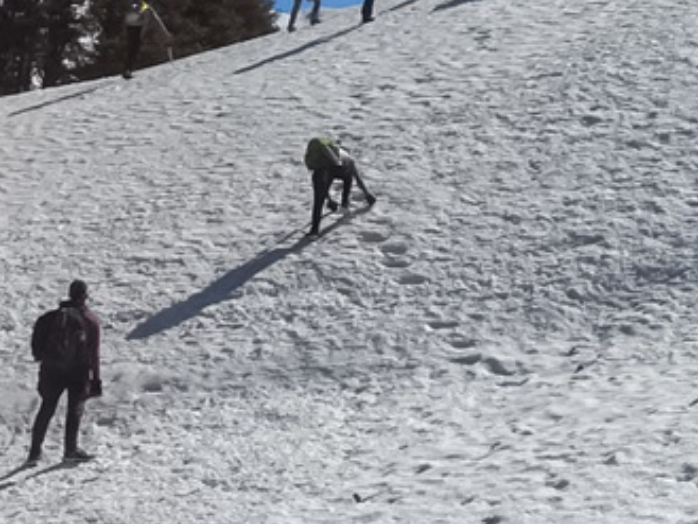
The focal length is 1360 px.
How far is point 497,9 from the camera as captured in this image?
2831 centimetres

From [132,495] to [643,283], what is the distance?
21.6 feet

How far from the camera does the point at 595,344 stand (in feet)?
46.7

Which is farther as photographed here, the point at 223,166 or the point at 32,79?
the point at 32,79

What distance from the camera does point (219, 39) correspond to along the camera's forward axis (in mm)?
47032

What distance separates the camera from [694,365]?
517 inches

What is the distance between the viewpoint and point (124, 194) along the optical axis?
20358mm

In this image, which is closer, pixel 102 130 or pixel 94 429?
pixel 94 429

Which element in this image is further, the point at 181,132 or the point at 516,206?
the point at 181,132

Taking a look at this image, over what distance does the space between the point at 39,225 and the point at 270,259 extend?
13.3 feet

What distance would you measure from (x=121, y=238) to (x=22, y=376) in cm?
412

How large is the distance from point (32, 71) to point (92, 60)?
3.76m

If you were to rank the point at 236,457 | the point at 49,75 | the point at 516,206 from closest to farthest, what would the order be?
the point at 236,457 < the point at 516,206 < the point at 49,75

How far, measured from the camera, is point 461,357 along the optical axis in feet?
46.9

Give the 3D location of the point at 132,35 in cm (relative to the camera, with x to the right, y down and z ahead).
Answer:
(-441, -463, 2746)

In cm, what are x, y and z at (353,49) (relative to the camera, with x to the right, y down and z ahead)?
(9, -423, 2708)

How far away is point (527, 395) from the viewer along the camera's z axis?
13096 millimetres

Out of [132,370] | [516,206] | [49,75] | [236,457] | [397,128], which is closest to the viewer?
[236,457]

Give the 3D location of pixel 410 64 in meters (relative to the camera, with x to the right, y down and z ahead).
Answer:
(1.14, -3.64, 25.13)

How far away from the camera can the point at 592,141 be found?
65.7ft

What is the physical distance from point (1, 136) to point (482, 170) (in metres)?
9.64

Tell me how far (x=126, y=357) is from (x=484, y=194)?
5.95 meters

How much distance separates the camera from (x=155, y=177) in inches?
825
